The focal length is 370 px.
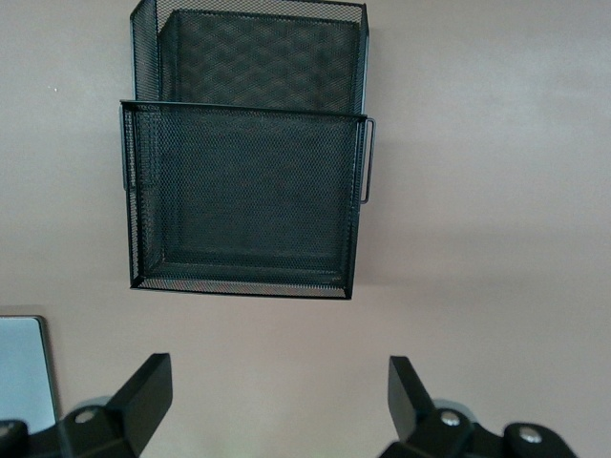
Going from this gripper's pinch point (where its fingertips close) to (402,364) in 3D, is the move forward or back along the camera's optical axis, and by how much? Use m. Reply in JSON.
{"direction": "back", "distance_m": 0.028}

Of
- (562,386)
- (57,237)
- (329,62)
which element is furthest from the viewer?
(562,386)

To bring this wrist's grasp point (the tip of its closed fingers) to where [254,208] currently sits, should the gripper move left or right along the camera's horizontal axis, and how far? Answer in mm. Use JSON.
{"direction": "left", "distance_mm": 66}

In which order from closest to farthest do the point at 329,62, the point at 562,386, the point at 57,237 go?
1. the point at 329,62
2. the point at 57,237
3. the point at 562,386

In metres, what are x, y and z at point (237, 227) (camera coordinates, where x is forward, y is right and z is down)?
(0.538, -0.103, -0.004)

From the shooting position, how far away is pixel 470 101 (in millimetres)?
512

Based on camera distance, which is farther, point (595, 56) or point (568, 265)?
point (568, 265)

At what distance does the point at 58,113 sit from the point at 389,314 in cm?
56.2

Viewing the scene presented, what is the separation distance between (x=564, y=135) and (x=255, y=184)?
0.448m

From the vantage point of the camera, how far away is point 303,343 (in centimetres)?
58.9

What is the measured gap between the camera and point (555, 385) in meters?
0.612

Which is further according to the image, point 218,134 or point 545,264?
point 545,264

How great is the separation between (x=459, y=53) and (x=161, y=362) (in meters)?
0.531

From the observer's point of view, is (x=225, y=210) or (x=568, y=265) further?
(x=568, y=265)

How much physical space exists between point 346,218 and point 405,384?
0.335 meters

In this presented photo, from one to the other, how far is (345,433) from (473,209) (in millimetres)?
428

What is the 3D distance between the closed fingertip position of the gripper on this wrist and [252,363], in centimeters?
46.5

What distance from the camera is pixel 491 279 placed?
569mm

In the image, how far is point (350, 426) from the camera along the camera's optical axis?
625 millimetres

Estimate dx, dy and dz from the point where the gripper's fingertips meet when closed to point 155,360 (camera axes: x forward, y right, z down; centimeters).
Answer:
(-2.3, -4.8, -1.0)

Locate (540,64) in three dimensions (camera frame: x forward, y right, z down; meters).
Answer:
(0.503, 0.320, -0.229)

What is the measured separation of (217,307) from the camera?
0.574 meters

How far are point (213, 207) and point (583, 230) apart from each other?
0.555 m

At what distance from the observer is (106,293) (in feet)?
1.857

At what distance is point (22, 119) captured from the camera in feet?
1.668

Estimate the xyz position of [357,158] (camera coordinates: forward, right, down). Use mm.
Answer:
(405, 54, -78)

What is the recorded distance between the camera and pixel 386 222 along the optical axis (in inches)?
21.57
